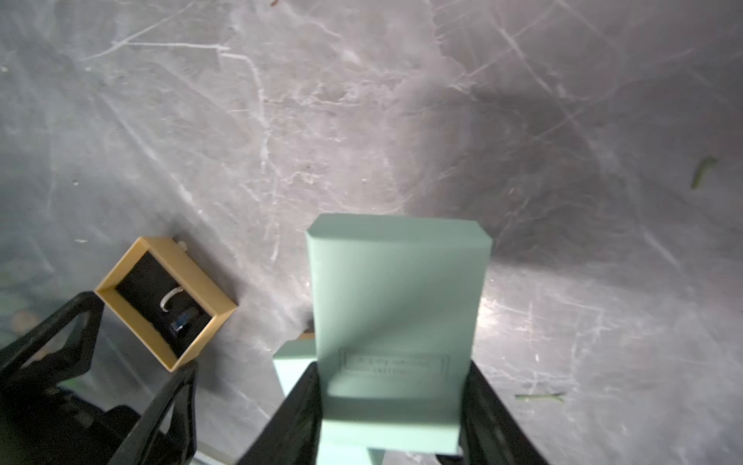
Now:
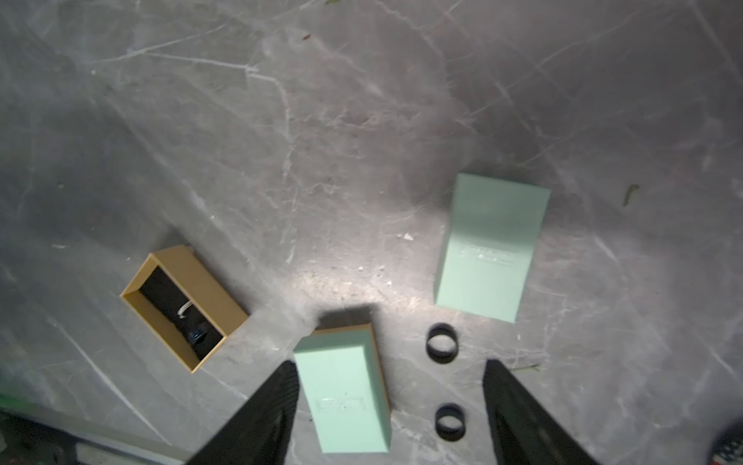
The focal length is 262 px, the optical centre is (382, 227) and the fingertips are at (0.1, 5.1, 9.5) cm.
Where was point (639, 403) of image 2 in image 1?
[710, 457]
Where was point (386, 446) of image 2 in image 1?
out of view
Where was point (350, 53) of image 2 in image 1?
[321, 15]
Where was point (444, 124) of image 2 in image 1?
[435, 92]
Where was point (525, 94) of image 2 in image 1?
[541, 42]
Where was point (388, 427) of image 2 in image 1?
[380, 461]
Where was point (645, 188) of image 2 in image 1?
[725, 162]
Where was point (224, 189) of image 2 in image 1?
[208, 182]
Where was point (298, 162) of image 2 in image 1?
[275, 150]
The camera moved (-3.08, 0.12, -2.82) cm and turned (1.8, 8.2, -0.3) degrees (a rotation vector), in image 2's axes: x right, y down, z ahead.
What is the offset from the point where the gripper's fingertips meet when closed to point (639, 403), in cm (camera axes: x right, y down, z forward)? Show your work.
Match in image 1: (710, 457)
Lens distortion: small
With the camera's turn undone = (710, 457) rotated by (-1.8, -8.2, 0.3) degrees = (633, 438)
Disparity in y = 438 - 403 = 35 px
Pixels from centre = 438 - 227 = 211 px
Depth = (focal length × move down - pixels from centre × move ahead) / disparity = (262 × 0.12 - 211 × (-2.82)) / 35 = (31.44 - (-595.02)) / 35 = 626.46 / 35 = 17.9 cm
Right of the camera ≈ 17.6 cm
Down from the camera ≈ 11.3 cm
Offset = (right, down, depth) - fingertips = (17.6, 11.3, 17.9) - (0.1, 5.1, 9.5) = (17.5, 6.2, 8.4) cm
Between the fingers? no
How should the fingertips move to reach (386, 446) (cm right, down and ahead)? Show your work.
Match in image 1: out of view, so can't triangulate
Depth by eye ≈ 18.4 cm
Right of the camera ≈ 0.2 cm
Down from the camera ≈ 14.4 cm
Offset = (right, down, depth) - fingertips = (0.2, 14.4, 18.4) - (0.1, 5.1, 9.5) = (0.1, 9.3, 8.9) cm
Between the fingers? no
